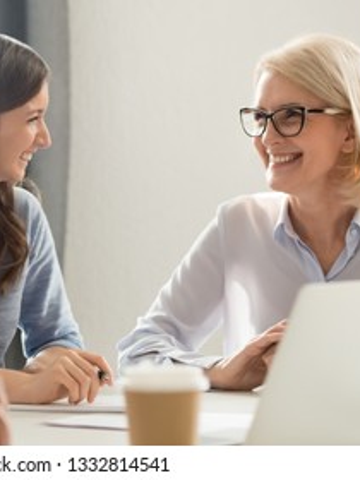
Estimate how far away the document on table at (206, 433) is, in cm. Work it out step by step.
Edge pixels: (43, 423), (250, 423)
Physical size ≈ 26.9 cm
Size in pixels = 250 - 43 = 207 px
Focal length ≈ 3120 px
Distance = focal length · physical size / size in pixels = 3120 · 26.9 / 207 = 405.4 cm
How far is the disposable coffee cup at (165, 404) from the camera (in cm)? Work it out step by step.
Edge pixels: (122, 386), (208, 386)
Physical size ≈ 9.5 cm
Size in pixels = 208 - 122 = 86 px
Distance = focal length · physical size / size in pixels = 3120 · 9.5 / 86 = 344.7 cm
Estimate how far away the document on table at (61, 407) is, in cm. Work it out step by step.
Edge pixels: (10, 404), (124, 404)
Physical size ≈ 15.7 cm
Size in pixels = 124 - 10 = 114 px
Distance = focal length · physical size / size in pixels = 3120 · 15.7 / 114 = 429.7 cm
